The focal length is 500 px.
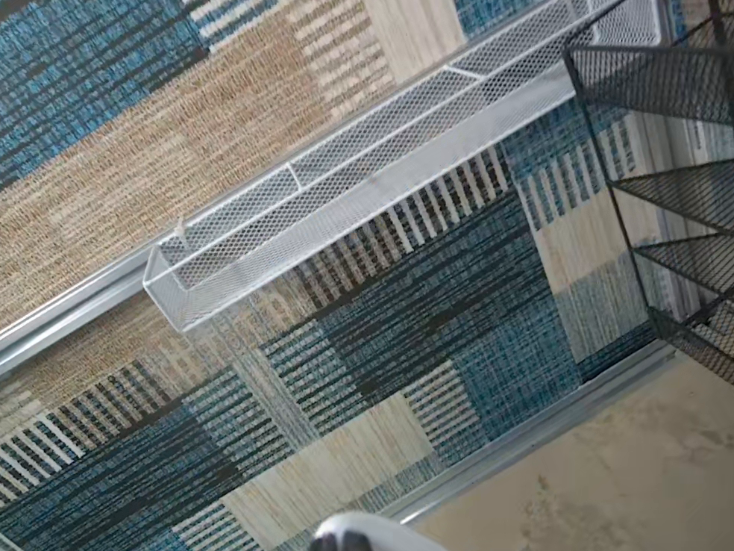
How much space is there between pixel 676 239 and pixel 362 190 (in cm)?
38.9

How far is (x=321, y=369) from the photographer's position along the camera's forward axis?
0.57 m

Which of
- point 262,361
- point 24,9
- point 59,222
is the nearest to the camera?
point 24,9

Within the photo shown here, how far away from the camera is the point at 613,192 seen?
54.9 centimetres

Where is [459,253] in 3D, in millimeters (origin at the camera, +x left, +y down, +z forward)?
(-99, -22, 560)

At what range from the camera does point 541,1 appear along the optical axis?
46.5cm

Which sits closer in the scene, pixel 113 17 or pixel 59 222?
pixel 113 17

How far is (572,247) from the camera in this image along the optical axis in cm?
59.6

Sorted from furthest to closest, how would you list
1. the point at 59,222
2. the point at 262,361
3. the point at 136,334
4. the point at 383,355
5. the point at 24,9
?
the point at 383,355, the point at 262,361, the point at 136,334, the point at 59,222, the point at 24,9

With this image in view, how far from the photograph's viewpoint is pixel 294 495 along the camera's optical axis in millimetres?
627

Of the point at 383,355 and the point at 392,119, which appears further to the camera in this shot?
the point at 383,355

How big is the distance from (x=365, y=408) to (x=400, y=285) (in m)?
0.15

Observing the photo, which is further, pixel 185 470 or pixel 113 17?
pixel 185 470

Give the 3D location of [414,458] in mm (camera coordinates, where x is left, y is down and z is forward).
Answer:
(-59, 222, 654)

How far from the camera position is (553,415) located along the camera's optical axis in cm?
63.7

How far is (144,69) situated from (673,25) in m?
0.44

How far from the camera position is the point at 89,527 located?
0.57 meters

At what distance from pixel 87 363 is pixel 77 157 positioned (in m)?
0.20

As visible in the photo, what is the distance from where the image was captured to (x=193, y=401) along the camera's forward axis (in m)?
0.54

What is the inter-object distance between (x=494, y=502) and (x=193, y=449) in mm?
341

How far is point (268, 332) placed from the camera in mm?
537

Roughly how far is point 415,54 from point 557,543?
454mm

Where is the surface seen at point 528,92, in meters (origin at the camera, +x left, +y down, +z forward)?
(-0.127, -0.136, 0.412)
